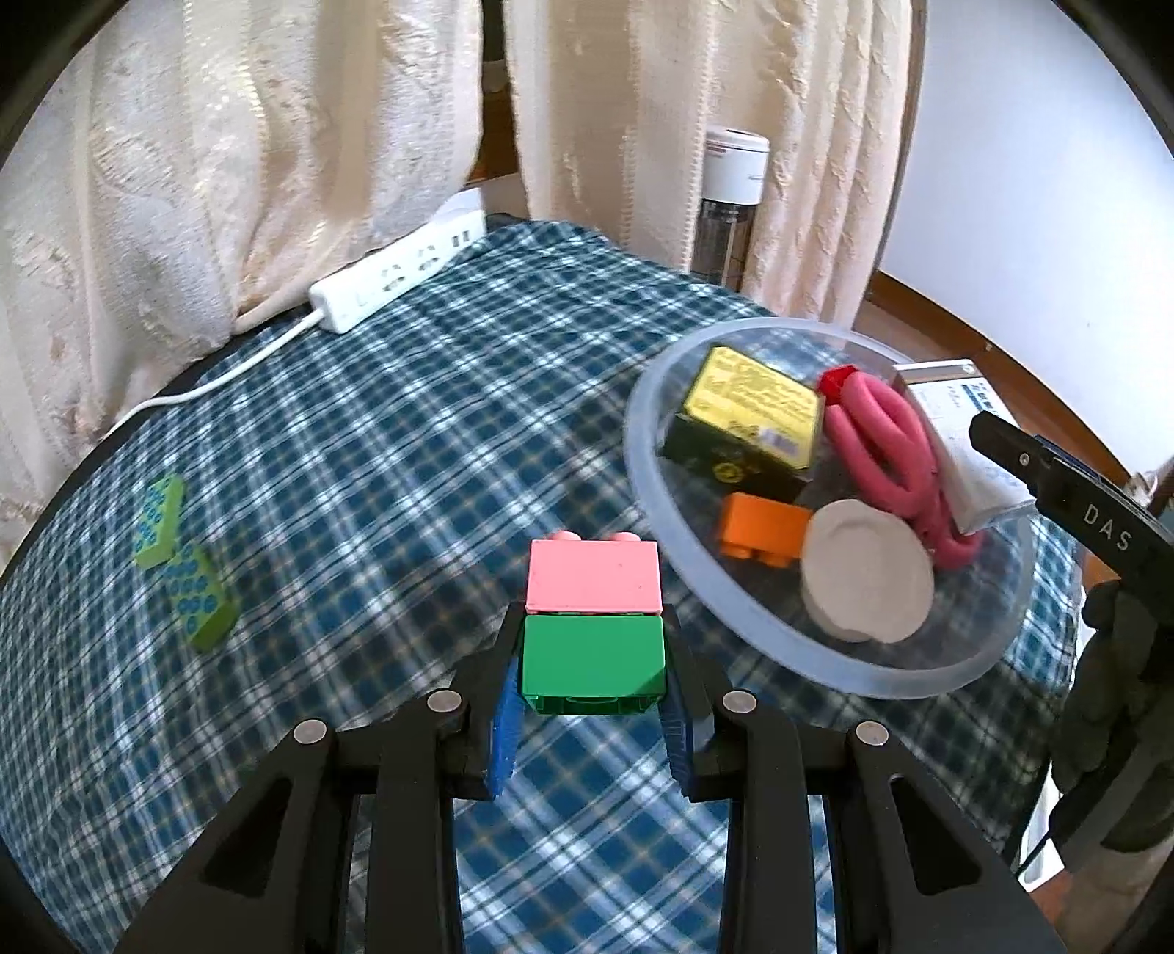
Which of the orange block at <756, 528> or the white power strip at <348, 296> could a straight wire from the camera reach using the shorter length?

the orange block

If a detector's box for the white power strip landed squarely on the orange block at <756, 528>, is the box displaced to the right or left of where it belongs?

right

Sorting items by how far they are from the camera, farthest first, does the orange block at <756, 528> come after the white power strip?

yes

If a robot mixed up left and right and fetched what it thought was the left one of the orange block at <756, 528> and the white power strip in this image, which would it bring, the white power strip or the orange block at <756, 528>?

the orange block

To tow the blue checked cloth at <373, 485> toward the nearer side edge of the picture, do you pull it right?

no

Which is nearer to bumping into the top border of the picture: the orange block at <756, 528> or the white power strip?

the white power strip

